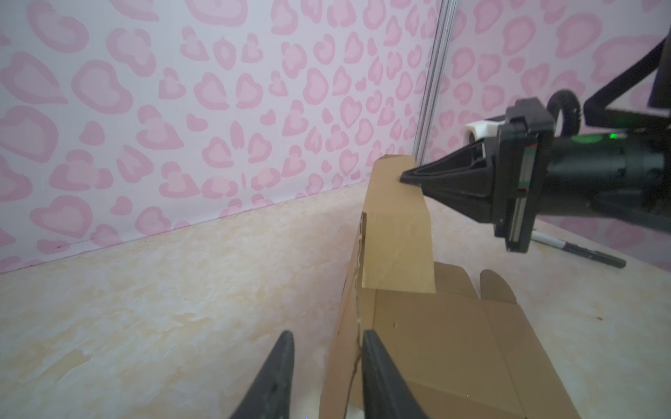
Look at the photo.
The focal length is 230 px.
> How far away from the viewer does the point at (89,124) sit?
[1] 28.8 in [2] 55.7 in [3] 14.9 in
3
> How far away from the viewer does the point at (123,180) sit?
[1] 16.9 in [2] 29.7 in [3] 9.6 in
1
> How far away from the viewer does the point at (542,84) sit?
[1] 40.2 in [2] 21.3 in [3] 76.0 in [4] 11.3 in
2
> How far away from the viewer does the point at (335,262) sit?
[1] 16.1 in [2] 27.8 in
1
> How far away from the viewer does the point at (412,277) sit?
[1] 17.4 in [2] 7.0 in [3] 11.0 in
2
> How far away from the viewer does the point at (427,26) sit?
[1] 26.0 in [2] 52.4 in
1
